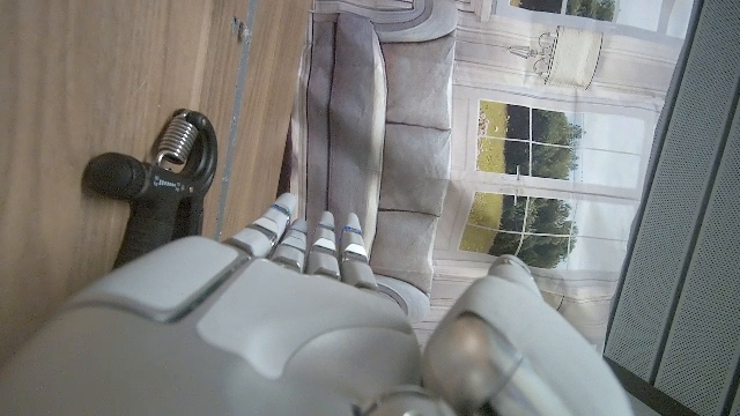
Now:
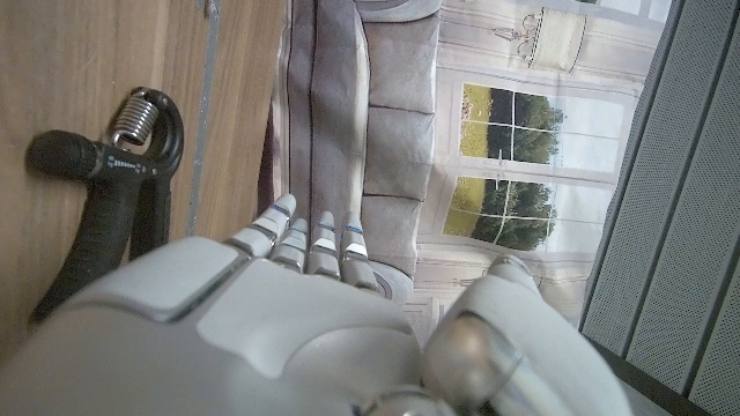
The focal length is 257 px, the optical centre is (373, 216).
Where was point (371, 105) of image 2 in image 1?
[388, 122]
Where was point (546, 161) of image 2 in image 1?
[565, 176]
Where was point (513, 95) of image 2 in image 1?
[530, 111]
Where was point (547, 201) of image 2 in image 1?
[567, 217]
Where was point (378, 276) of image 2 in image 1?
[394, 292]
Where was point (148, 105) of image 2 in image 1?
[189, 126]
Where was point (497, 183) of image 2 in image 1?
[516, 198]
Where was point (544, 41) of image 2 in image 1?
[560, 57]
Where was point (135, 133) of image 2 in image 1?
[177, 153]
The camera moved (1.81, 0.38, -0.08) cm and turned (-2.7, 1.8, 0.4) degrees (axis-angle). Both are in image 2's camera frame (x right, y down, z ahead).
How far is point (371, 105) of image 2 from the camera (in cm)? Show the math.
In image 1: (388, 122)
Lens distortion: small, but non-square pixels can throw off triangulation
Depth ≈ 54.2 cm
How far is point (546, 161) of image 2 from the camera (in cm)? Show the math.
In image 1: (565, 176)
Lens distortion: small
With the camera's turn undone = (565, 176) rotated by (2.7, -1.8, -0.4) degrees = (554, 163)
Parallax in x = 554 - 546 = 8 px, too small to triangulate
Depth ≈ 61.1 cm
